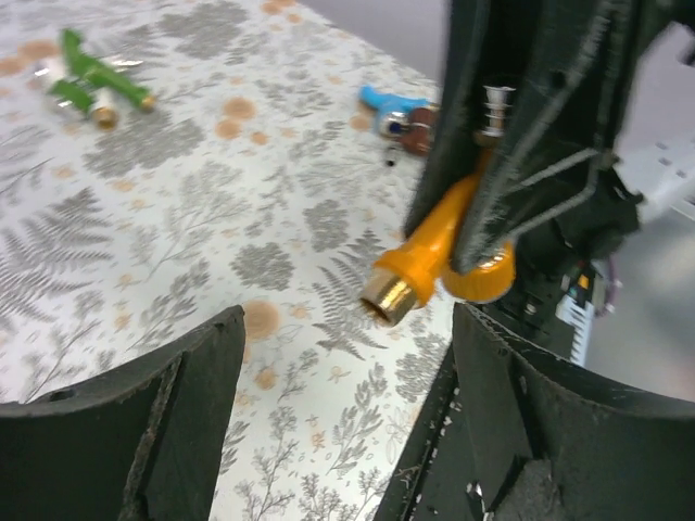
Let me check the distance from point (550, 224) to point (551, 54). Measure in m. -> 0.361 metres.
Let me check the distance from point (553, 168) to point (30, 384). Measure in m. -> 0.398 metres.
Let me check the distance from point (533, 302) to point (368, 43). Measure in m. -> 0.483 metres.
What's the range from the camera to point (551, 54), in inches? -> 6.1 inches.
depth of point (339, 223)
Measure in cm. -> 49.0 centimetres.
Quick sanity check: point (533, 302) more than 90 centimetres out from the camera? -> No.
